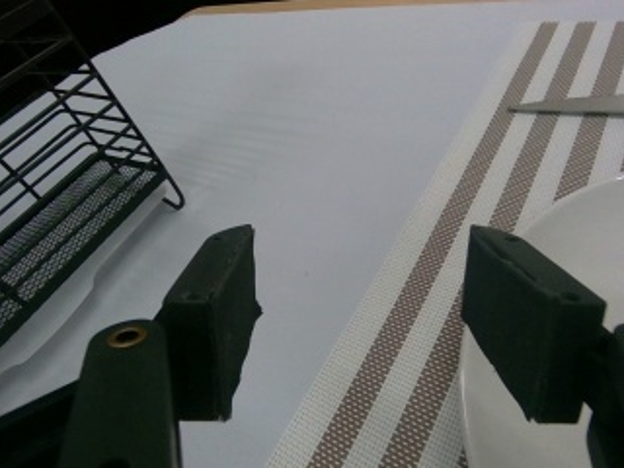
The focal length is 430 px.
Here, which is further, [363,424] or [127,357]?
[363,424]

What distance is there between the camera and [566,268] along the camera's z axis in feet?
0.55

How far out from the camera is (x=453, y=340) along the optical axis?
16.5 cm

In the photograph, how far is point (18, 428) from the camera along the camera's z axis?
6.2 cm

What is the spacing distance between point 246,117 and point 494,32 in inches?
7.72

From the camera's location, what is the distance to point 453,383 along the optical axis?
154 mm

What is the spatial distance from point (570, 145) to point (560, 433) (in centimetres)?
14.7

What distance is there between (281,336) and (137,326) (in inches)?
5.01

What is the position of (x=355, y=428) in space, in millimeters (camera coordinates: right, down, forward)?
(16, 71, 155)

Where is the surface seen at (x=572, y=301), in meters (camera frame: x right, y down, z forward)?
(0.042, 0.011, 0.066)

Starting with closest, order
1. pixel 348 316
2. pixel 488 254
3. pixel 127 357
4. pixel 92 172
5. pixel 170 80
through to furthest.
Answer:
pixel 127 357
pixel 488 254
pixel 348 316
pixel 92 172
pixel 170 80

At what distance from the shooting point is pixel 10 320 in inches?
7.88

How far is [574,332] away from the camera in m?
0.07

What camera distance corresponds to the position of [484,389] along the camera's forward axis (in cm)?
13.8

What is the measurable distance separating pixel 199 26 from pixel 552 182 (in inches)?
18.17

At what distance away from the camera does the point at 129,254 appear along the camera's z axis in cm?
26.2

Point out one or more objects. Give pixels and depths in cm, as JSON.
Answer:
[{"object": "bare pale blue table cover", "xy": [330, 125], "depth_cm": 29.0}]

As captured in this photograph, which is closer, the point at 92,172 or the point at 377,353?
the point at 377,353
